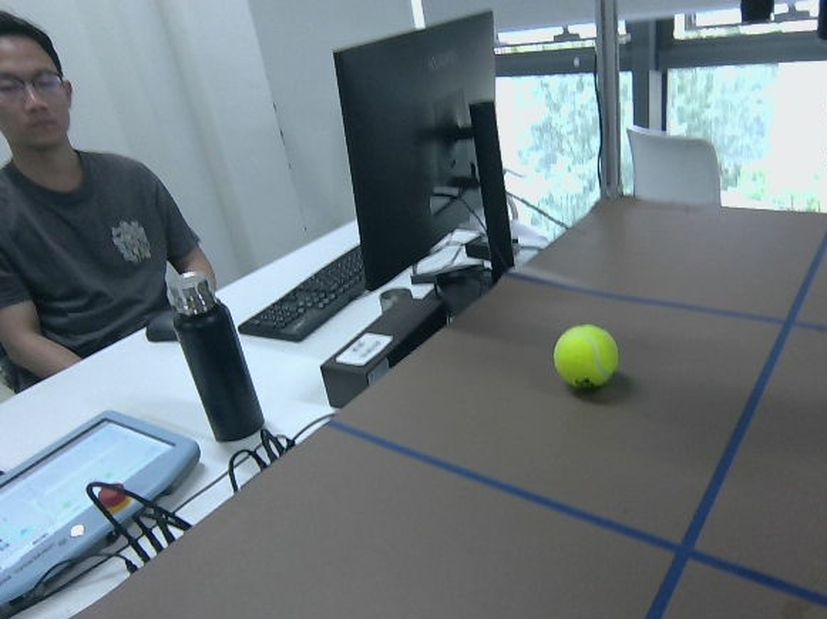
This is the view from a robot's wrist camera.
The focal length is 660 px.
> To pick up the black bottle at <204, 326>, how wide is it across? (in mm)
~69 mm
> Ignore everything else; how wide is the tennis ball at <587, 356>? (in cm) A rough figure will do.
~7 cm
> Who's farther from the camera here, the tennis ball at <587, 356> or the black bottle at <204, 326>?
the black bottle
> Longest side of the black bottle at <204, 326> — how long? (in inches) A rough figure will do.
~9 in
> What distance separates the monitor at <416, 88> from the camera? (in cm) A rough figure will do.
~96 cm
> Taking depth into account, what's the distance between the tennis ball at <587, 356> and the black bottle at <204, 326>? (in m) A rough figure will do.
~0.47 m
